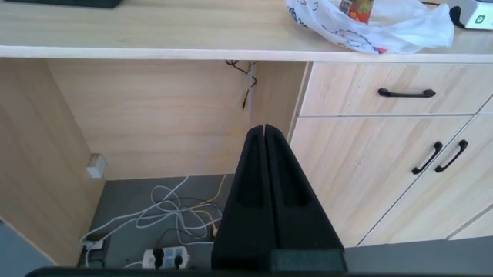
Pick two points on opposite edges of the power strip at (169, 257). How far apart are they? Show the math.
True size ≈ 18.5 cm
Endpoints: (142, 257), (189, 257)
Size in the image = 189 − 142 = 47 px
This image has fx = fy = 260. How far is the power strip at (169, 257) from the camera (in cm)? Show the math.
Depth = focal length × true size / size in the image = 260 × 18.5 / 47 = 102.3 cm
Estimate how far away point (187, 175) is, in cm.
134.8
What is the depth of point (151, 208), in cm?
120.7
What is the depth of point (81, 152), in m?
1.061
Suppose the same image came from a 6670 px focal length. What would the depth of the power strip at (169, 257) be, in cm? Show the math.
Depth = focal length × true size / size in the image = 6670 × 18.5 / 47 = 2625.4 cm
